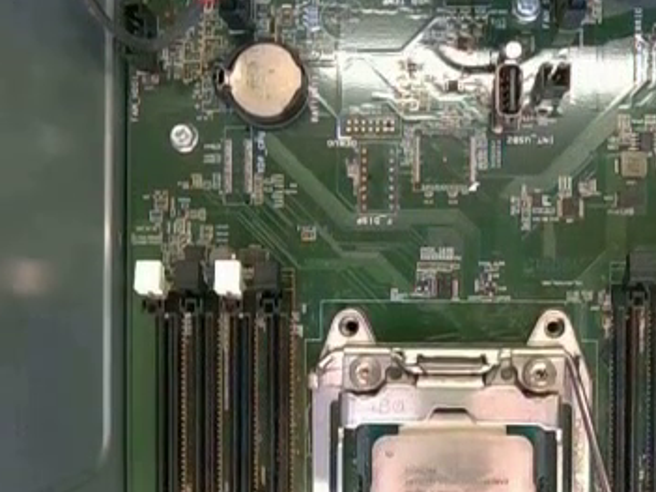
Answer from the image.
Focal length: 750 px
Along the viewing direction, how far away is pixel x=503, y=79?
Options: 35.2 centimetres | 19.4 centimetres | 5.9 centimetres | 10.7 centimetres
19.4 centimetres
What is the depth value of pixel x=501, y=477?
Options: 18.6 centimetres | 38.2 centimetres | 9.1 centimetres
18.6 centimetres
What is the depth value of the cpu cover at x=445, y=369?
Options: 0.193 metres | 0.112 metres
0.193 metres
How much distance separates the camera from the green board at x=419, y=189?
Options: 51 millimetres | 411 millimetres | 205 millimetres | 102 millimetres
205 millimetres
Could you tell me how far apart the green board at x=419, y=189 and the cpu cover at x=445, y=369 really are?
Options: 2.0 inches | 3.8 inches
2.0 inches
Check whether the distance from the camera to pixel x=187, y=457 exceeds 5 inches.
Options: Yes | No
Yes
